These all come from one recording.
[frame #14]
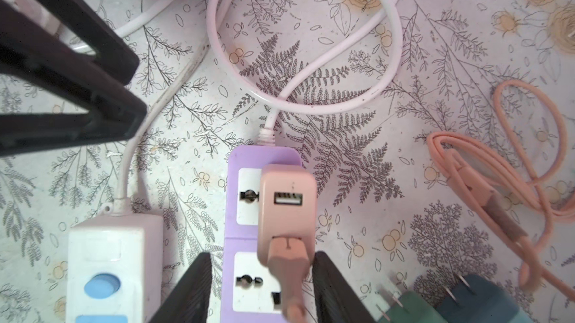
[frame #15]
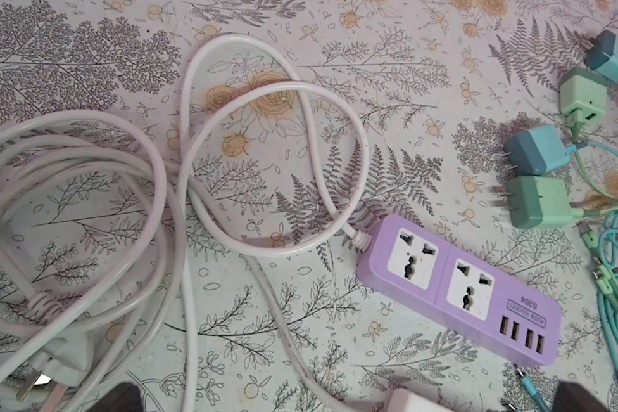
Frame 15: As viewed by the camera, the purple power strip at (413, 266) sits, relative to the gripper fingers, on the right.
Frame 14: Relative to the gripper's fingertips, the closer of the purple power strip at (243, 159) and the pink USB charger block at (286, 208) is the pink USB charger block.
